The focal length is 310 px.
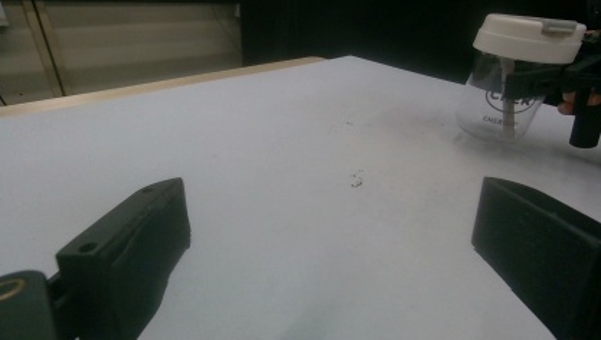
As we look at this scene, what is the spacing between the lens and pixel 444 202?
25.6 cm

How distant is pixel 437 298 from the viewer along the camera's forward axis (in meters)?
0.174

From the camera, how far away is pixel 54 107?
14.08 inches

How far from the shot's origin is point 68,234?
18.9cm

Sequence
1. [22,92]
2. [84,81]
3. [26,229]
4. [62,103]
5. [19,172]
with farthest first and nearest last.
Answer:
[84,81] > [22,92] > [62,103] > [19,172] > [26,229]

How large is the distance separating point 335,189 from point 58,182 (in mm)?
214

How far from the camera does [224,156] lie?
0.939 feet

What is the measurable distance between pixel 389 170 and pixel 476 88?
0.428 ft

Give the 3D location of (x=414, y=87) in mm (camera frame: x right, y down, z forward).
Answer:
(196, -143, 537)

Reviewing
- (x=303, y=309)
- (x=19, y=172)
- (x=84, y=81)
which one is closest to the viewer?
(x=303, y=309)

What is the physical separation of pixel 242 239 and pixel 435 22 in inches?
25.96

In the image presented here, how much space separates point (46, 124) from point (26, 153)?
0.064 m

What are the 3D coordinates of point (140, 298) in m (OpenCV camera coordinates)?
(-0.035, 0.028, 0.067)

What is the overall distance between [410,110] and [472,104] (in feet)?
0.374

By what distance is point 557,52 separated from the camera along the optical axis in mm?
263

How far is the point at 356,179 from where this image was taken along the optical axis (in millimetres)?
273

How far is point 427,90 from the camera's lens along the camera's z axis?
53.3cm

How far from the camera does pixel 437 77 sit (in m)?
0.679

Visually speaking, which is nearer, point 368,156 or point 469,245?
point 469,245

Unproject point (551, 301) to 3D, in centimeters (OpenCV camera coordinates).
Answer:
(5.4, 2.8, 6.7)

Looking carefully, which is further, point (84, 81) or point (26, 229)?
point (84, 81)

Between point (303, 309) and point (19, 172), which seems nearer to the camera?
point (303, 309)

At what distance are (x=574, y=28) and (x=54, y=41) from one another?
1.536 meters
